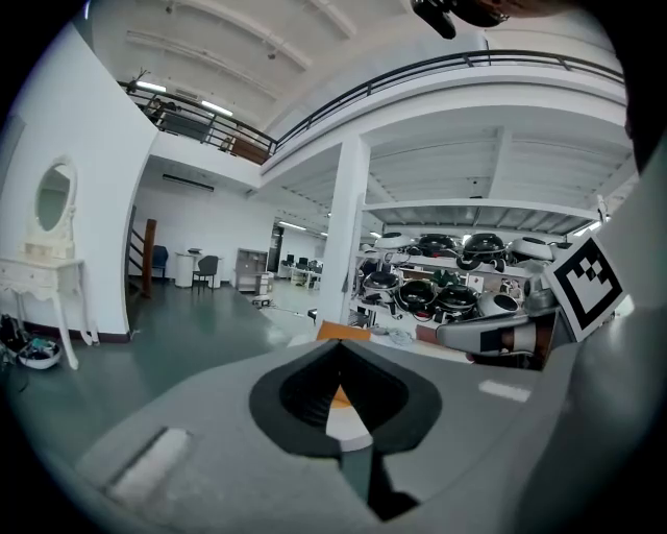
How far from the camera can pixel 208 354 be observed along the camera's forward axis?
115.7 centimetres

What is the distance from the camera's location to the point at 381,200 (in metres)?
3.02

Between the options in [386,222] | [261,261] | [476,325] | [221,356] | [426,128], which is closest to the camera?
[476,325]

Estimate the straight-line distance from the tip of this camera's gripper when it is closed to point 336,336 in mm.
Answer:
1095

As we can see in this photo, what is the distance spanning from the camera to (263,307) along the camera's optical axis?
337.5 centimetres

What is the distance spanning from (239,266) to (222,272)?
47.1 centimetres

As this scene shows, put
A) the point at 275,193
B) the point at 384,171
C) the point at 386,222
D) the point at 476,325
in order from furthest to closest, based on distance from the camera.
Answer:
1. the point at 275,193
2. the point at 384,171
3. the point at 386,222
4. the point at 476,325

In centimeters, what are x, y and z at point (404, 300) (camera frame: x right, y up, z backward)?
(51.8, -27.3, -111.9)

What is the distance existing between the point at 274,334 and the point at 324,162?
7.837 feet

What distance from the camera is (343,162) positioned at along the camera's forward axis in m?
1.41

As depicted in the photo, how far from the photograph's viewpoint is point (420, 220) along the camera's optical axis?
1.46 metres

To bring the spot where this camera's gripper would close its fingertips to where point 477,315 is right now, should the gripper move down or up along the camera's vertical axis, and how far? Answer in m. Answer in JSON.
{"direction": "down", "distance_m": 0.307}

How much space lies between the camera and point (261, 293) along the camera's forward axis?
4116 millimetres

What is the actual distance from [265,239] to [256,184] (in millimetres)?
1833

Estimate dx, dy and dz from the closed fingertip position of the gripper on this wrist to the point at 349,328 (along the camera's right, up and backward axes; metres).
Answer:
(0.094, -0.429, -1.039)

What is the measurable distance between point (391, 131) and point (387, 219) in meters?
0.89

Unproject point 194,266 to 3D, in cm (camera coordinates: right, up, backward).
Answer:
(-305.7, -3.5, -272.1)

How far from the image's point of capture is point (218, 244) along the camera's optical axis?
3.29 m

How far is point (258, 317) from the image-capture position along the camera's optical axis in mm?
2303

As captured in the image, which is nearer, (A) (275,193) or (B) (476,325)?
(B) (476,325)

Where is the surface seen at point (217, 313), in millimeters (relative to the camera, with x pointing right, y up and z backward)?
(-1831, -749, -2033)

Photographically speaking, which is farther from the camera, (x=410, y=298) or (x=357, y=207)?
(x=357, y=207)

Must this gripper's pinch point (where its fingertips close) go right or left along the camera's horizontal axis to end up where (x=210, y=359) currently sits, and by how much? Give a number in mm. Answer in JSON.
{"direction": "left", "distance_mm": 1179}

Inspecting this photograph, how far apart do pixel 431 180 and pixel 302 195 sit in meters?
2.86

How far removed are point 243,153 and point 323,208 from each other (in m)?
2.48

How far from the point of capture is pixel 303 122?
2372 millimetres

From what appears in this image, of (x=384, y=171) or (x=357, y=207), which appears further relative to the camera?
(x=384, y=171)
